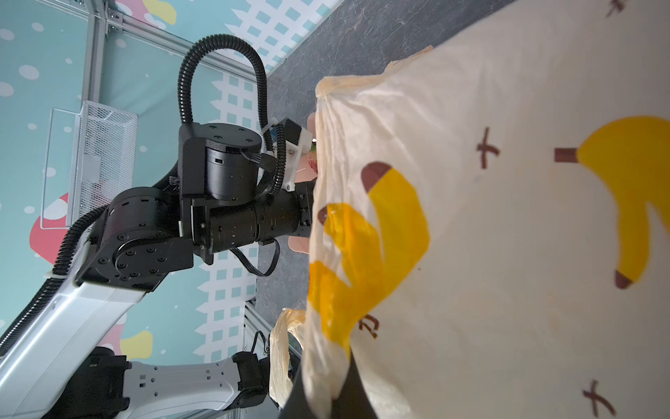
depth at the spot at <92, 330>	22 cm
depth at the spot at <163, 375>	36 cm
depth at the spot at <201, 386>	38 cm
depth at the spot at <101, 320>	22 cm
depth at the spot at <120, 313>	22 cm
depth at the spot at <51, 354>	22 cm
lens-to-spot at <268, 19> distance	58 cm
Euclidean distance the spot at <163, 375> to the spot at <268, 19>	71 cm
